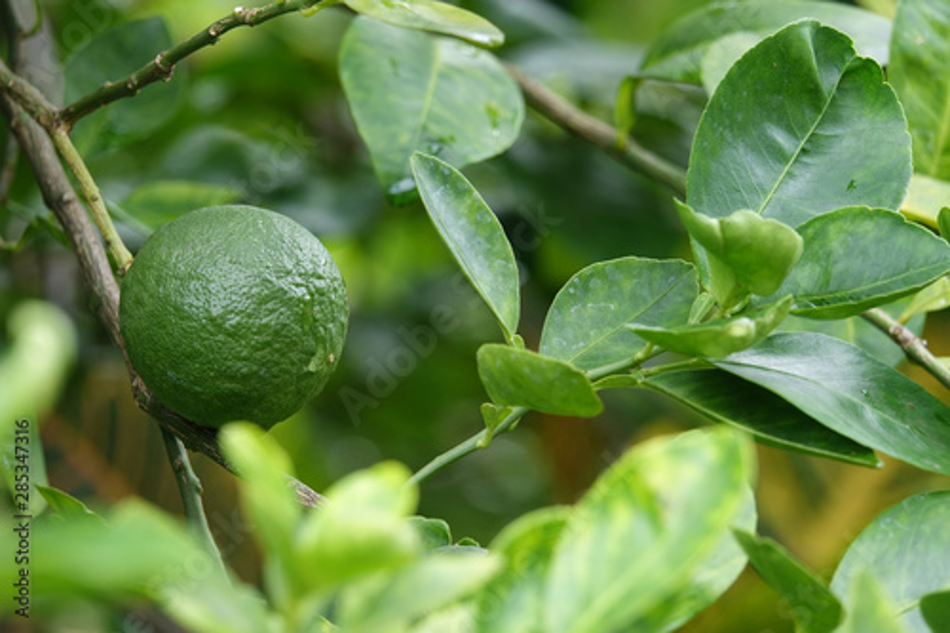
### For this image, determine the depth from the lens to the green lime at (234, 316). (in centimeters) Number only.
35.5

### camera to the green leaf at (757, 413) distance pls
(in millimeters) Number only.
335

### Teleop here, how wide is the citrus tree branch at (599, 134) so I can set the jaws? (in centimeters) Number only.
0.7

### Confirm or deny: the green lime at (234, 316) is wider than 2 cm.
yes

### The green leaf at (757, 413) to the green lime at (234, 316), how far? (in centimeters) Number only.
11.8

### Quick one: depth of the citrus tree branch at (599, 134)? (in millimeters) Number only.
524

